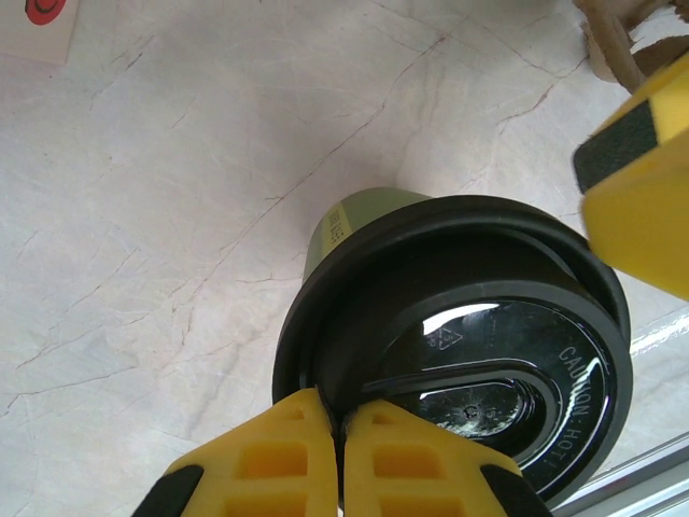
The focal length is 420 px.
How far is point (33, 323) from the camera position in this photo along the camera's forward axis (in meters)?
0.199

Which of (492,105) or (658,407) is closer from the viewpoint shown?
(492,105)

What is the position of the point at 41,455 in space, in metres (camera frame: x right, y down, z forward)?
(-0.159, 0.104, 0.223)

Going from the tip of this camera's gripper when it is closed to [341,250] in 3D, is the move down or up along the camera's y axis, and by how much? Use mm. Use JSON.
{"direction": "up", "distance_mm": 37}

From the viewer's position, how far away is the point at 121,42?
16.5cm

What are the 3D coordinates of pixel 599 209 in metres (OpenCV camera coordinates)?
(0.051, -0.010, 0.083)

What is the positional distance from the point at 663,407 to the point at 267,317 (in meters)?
0.248

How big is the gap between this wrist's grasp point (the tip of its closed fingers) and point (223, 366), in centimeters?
13.9

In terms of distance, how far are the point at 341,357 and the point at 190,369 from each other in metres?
0.159

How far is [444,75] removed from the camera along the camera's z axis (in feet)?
0.596

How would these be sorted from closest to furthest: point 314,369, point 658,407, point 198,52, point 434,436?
1. point 434,436
2. point 314,369
3. point 198,52
4. point 658,407

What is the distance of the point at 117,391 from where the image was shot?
0.216m

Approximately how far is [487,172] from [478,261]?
131 mm

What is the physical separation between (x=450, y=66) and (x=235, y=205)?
4.41 inches

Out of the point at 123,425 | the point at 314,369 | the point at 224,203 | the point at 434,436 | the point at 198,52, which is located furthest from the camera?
the point at 123,425

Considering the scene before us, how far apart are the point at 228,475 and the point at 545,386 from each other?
0.221 feet

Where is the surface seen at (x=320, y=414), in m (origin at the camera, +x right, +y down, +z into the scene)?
(-0.003, 0.029, 0.080)

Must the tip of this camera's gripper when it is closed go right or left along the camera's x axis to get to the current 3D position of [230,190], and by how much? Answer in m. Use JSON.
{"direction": "left", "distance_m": 0.049}

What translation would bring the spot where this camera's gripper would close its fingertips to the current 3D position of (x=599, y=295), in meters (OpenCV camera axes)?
(0.060, -0.027, 0.005)

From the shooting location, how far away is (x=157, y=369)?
0.702 ft

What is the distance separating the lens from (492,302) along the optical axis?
0.266 ft

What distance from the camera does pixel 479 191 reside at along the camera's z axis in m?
0.201

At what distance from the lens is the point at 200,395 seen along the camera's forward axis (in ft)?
0.726

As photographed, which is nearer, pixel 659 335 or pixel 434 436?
pixel 434 436

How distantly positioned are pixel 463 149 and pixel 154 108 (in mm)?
136

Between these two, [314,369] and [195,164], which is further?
[195,164]

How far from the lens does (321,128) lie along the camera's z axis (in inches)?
7.24
